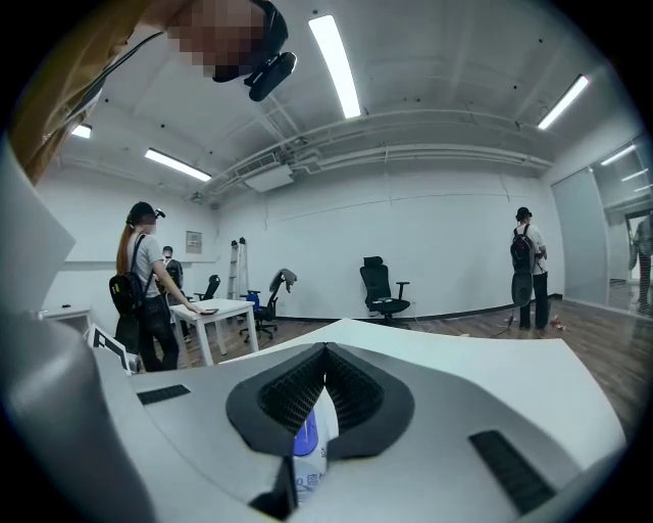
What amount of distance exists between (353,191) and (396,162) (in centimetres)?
98.7

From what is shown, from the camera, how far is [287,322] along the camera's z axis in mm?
2865

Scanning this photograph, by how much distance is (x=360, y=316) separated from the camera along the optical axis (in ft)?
8.498

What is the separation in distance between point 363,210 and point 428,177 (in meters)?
1.349

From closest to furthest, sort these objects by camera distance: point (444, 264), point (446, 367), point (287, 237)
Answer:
1. point (446, 367)
2. point (444, 264)
3. point (287, 237)

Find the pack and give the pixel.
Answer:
[308, 439]

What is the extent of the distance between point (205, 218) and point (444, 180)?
5279 mm

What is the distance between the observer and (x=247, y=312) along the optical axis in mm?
1335

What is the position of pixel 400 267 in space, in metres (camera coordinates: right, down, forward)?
(1.200, 0.003, 2.410)

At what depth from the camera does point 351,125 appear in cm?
195.8

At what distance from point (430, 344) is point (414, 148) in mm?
2652

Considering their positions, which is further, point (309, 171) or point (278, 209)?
point (278, 209)

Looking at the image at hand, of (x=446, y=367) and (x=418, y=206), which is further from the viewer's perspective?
(x=418, y=206)

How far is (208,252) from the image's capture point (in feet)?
10.852

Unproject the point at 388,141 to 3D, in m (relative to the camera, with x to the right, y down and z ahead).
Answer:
(1.098, -2.278, 2.245)

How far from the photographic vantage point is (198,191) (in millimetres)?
2641

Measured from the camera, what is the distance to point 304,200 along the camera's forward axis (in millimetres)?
2863

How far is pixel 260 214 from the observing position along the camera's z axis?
123.88 inches
